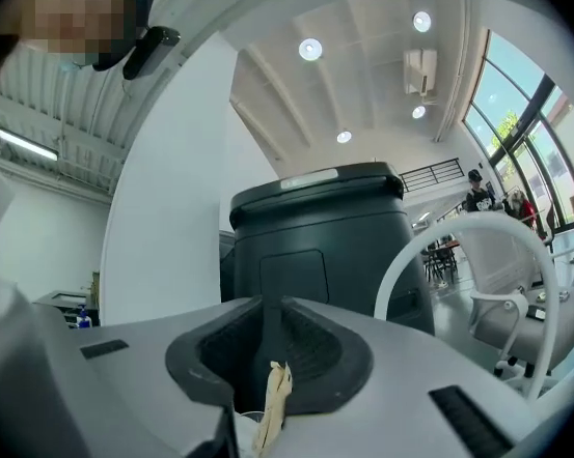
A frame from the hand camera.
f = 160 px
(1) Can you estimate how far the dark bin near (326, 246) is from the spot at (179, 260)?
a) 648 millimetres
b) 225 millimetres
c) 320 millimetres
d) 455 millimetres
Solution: c
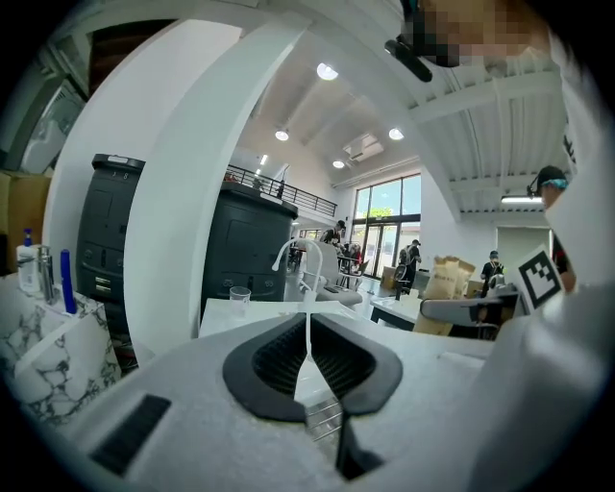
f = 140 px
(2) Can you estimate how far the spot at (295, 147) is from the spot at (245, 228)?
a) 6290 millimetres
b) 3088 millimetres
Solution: a
